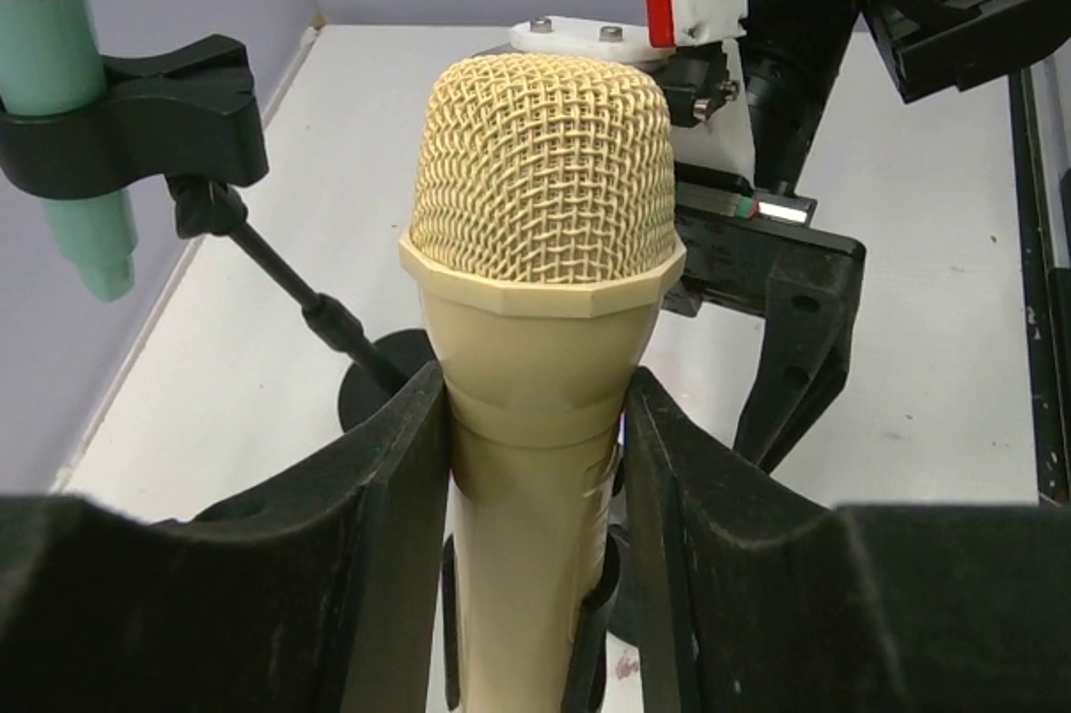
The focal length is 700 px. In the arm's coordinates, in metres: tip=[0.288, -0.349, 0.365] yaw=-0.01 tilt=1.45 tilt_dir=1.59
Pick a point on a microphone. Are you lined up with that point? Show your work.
Microphone: at (541, 181)
Spot straight below the gripper: (542, 383)
Gap right in the picture ≈ 0.013 m
Gap up in the picture ≈ 0.005 m
Picture right, in the arm's axes = (cos(yaw), sin(yaw)) = (cos(-0.01), sin(-0.01)) = (1.000, -0.010)
Picture up, in the arm's axes = (-sin(yaw), cos(yaw)) = (0.010, 1.000)
Move = gap right × picture right + gap up × picture up = 0.013 × (1.000, -0.010) + 0.005 × (0.010, 1.000) = (0.013, 0.005) m
New position = tip + move = (0.288, -0.349) + (0.013, 0.005) = (0.301, -0.344) m
Distance to move = √(0.013² + 0.005²) = 0.014 m
Lined up (within 0.02 m)? 0.014 < 0.02, so yes
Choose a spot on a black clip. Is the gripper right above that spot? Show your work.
Black clip: at (133, 125)
Spot straight below the gripper: (542, 383)
Gap right in the picture ≈ -0.169 m
Gap up in the picture ≈ 0.133 m
Picture right, in the arm's axes = (cos(yaw), sin(yaw)) = (cos(-0.01), sin(-0.01)) = (1.000, -0.010)
Picture up, in the arm's axes = (-sin(yaw), cos(yaw)) = (0.010, 1.000)
Move = gap right × picture right + gap up × picture up = -0.169 × (1.000, -0.010) + 0.133 × (0.010, 1.000) = (-0.168, 0.135) m
New position = tip + move = (0.288, -0.349) + (-0.168, 0.135) = (0.120, -0.214) m
Distance to move = √((-0.168)² + 0.135²) = 0.216 m
Lined up (within 0.02 m)? 0.216 ≥ 0.02, so no
